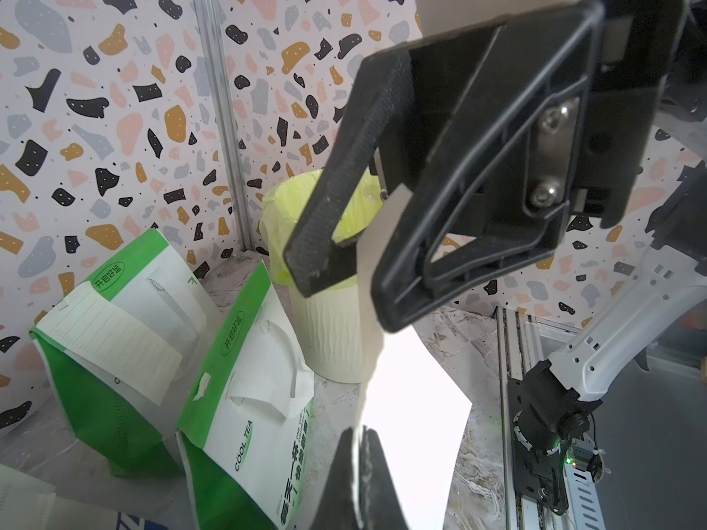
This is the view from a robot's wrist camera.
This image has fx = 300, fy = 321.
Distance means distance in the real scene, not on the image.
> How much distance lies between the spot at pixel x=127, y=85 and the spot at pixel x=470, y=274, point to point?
Estimated: 68.2cm.
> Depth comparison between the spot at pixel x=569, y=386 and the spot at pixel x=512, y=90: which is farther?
I'd go with the spot at pixel x=569, y=386.
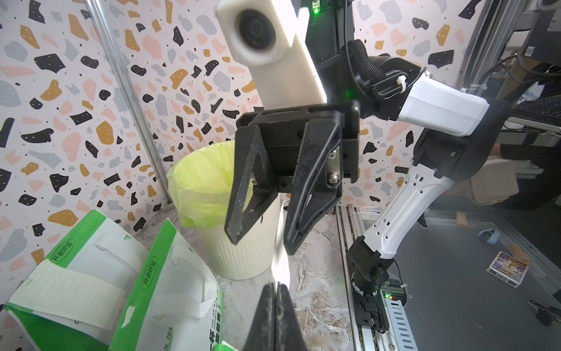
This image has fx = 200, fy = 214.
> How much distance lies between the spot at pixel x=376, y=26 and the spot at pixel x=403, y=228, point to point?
Estimated: 47.9cm.
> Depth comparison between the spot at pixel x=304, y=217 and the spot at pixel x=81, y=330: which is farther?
I'd go with the spot at pixel x=81, y=330.
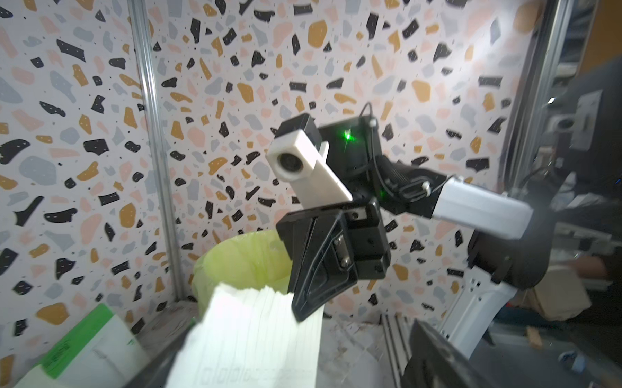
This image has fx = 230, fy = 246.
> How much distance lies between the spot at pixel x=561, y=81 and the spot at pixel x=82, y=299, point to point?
Estimated: 122.7cm.
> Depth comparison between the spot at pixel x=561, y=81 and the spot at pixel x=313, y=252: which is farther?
I'd go with the spot at pixel x=561, y=81.
